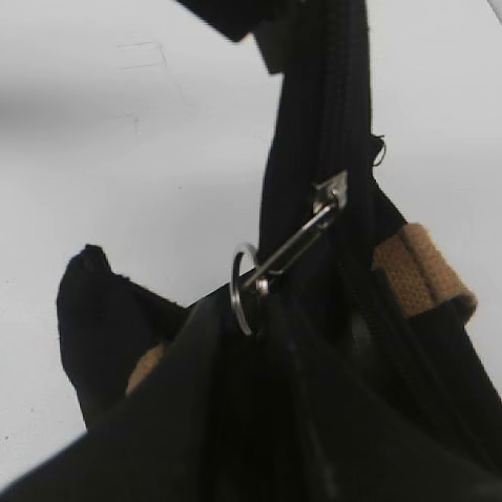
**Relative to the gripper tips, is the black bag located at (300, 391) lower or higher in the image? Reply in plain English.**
The black bag located at (300, 391) is lower in the image.

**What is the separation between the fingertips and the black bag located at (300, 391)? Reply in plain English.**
From the end effector fingertips to the black bag located at (300, 391) it is 4.1 cm.

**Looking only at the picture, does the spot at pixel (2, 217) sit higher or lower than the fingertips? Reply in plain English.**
In the picture, the spot at pixel (2, 217) appears higher than the fingertips.

